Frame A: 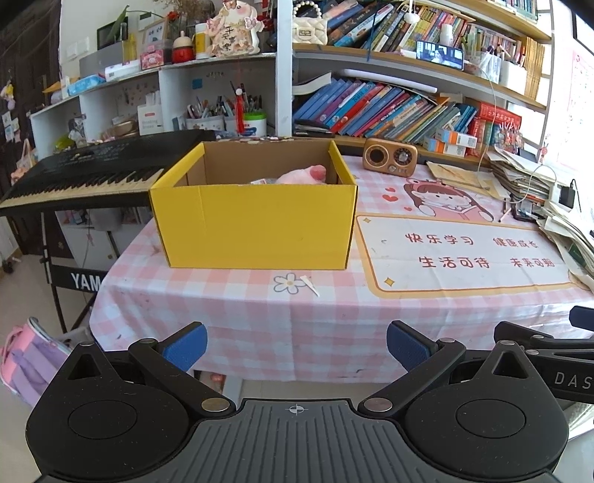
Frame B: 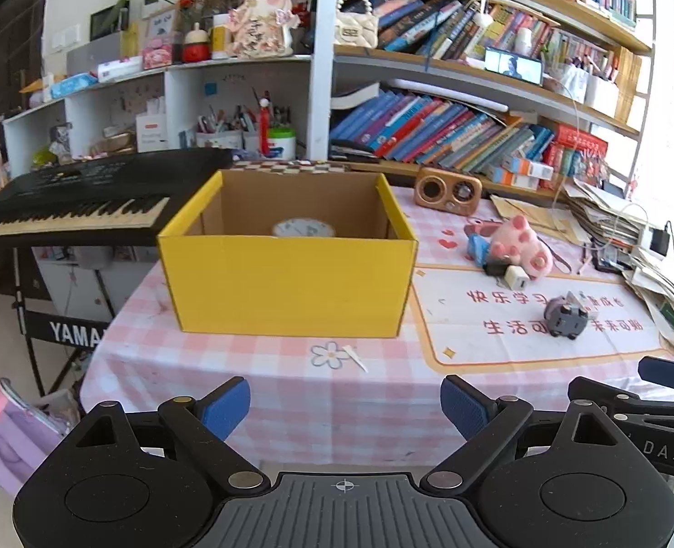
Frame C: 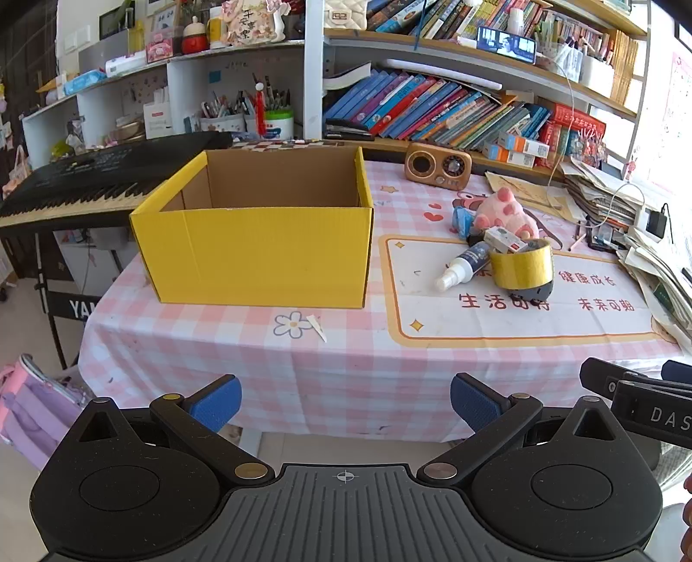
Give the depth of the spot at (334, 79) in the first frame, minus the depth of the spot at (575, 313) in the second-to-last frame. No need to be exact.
37 cm
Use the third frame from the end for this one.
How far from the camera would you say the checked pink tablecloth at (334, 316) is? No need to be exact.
31 cm
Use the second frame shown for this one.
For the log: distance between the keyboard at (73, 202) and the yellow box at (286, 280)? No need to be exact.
69 cm
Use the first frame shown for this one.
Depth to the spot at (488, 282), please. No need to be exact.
34 cm
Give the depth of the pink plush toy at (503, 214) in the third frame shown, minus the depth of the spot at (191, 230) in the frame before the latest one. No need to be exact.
7 cm
